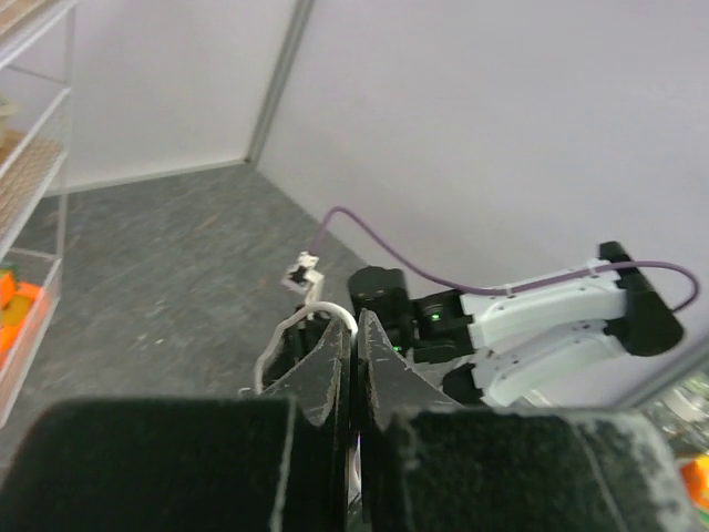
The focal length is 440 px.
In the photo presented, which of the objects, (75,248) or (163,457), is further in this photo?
(75,248)

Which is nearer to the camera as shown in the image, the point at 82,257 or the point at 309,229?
the point at 82,257

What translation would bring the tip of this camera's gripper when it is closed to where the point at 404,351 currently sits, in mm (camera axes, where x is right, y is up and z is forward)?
(55, -84, 382)

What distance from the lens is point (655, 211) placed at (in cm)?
71.8

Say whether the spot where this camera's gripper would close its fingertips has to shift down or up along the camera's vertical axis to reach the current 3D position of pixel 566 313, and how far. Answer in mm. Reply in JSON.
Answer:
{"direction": "down", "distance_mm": 35}

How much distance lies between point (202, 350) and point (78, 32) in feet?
1.667

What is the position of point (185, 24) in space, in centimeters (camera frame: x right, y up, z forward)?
(-31.2, 42.9, 76.2)

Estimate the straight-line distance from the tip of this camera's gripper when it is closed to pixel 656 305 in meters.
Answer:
0.475

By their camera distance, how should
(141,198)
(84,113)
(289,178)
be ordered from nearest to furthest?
(84,113) < (141,198) < (289,178)

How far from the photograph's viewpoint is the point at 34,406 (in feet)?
1.643

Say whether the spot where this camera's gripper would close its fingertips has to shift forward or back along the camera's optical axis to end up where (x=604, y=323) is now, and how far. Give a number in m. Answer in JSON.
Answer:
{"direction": "forward", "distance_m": 0.390}

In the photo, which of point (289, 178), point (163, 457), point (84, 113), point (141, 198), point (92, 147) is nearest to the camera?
point (163, 457)

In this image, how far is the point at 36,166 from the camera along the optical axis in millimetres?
426

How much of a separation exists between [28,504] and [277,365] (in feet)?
1.676

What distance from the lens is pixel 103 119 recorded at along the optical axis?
758 millimetres

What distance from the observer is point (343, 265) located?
0.965 m

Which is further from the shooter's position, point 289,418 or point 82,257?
point 82,257

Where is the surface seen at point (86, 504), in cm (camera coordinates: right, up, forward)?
(-1.9, -1.6, 2.9)

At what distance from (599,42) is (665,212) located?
29.5 centimetres

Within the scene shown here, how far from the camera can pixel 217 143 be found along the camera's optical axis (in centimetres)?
102.2

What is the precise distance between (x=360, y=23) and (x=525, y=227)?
0.532 metres

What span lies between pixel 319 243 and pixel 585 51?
23.56 inches

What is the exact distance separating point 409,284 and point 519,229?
0.917 feet

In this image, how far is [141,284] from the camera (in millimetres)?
689

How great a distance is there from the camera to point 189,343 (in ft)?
2.134

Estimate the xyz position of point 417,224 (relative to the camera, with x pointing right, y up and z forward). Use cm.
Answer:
(12.2, 9.3, 95.3)

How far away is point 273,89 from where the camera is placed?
1.028 meters
